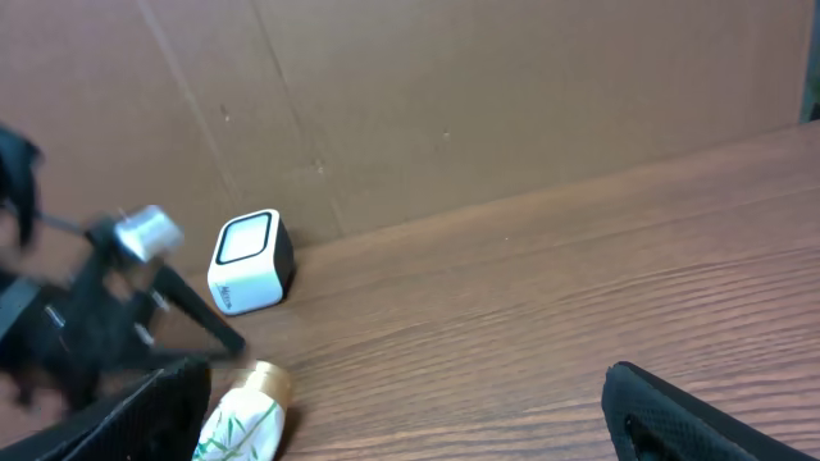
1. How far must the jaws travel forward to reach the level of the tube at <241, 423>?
13.4 cm.
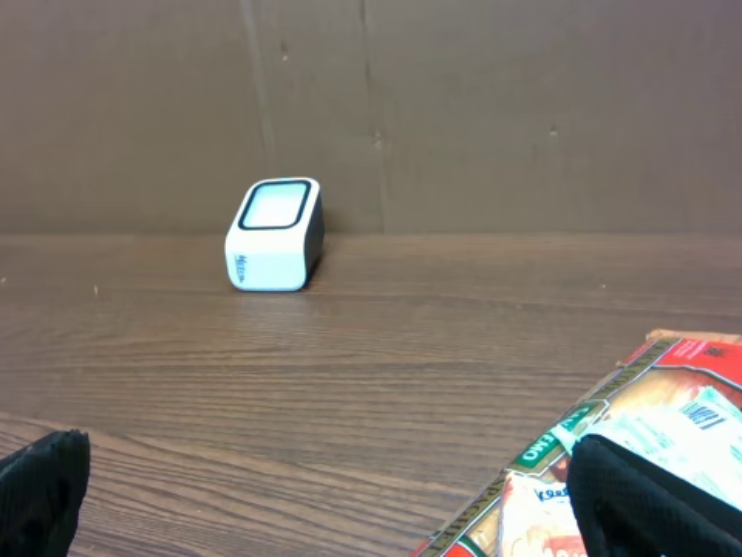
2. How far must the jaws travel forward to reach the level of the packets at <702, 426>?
10.9 cm.
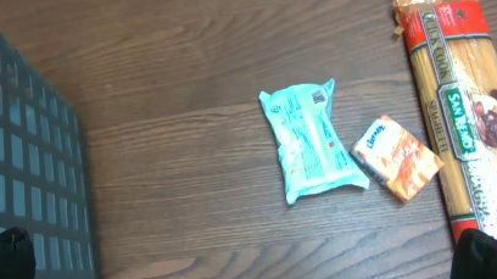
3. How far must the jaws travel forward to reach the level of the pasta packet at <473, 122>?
26.5 cm.
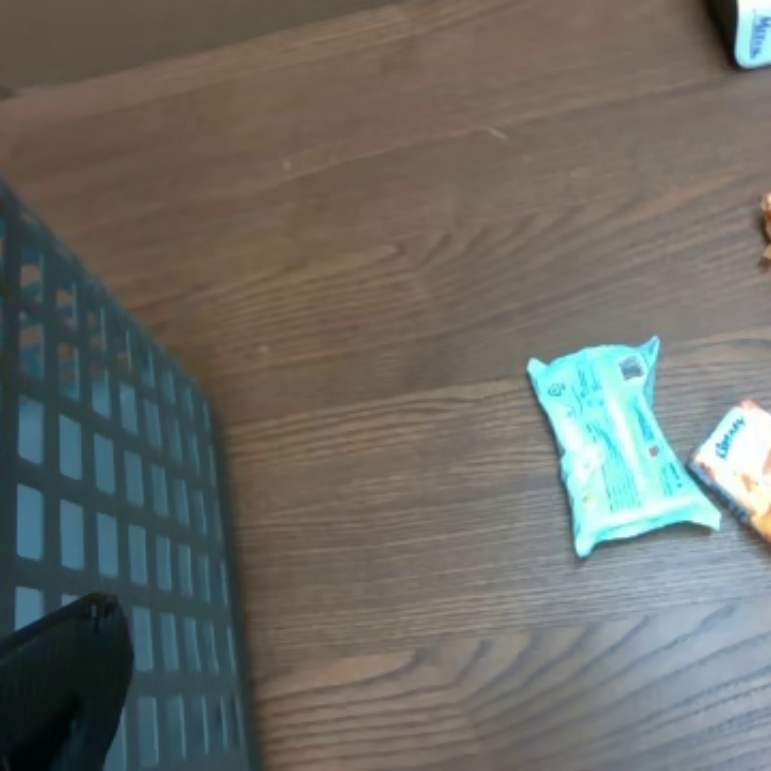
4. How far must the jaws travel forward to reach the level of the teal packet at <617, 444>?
28.0 cm.
